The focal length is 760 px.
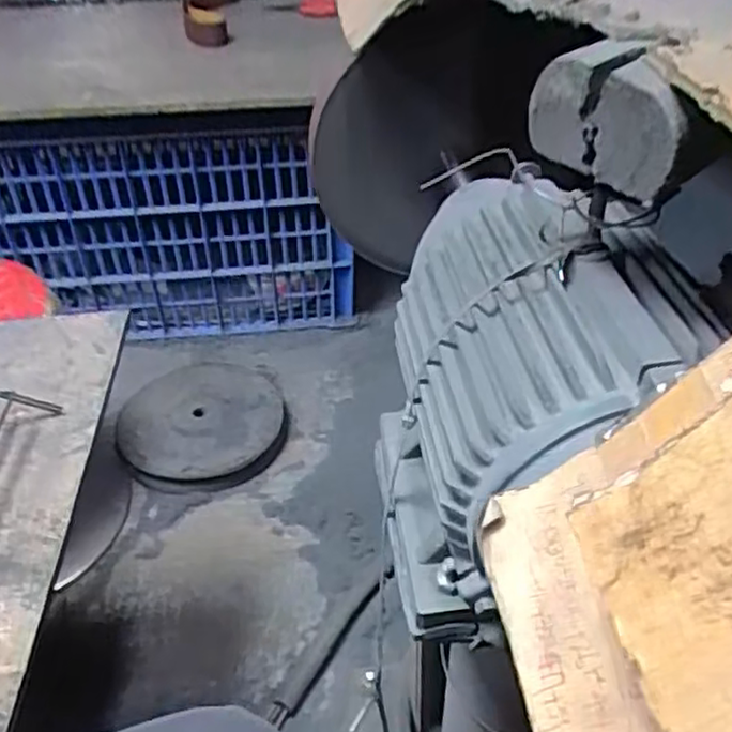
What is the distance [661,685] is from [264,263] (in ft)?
4.601

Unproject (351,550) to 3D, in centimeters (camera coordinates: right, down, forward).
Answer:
(-2.2, 28.2, 115.5)

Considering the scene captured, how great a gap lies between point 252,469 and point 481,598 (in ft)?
2.865

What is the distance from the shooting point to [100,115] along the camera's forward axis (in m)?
1.313

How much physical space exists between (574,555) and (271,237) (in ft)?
4.237

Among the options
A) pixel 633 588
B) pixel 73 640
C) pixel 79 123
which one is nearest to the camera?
pixel 633 588

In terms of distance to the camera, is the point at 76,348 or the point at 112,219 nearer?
the point at 76,348

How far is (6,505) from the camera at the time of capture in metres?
0.578

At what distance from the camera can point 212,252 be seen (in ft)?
4.934

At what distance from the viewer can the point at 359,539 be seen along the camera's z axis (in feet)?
3.822

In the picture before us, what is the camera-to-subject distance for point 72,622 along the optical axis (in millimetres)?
1085

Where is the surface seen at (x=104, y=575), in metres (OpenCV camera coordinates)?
(-0.396, 0.316, 1.143)

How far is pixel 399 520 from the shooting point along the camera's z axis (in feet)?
1.828

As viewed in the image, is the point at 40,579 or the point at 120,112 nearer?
the point at 40,579

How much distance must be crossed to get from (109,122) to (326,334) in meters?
0.609

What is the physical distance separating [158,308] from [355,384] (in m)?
0.447

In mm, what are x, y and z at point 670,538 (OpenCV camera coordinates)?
(74, 42, 184)

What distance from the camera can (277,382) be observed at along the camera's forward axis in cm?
147.5

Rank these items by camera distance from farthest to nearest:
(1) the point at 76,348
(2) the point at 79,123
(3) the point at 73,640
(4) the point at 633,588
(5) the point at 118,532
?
1. (2) the point at 79,123
2. (5) the point at 118,532
3. (3) the point at 73,640
4. (1) the point at 76,348
5. (4) the point at 633,588

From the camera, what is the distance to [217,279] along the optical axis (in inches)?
60.91

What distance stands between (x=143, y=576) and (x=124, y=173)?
706mm

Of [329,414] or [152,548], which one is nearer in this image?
[152,548]

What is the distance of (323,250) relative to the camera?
1546 mm
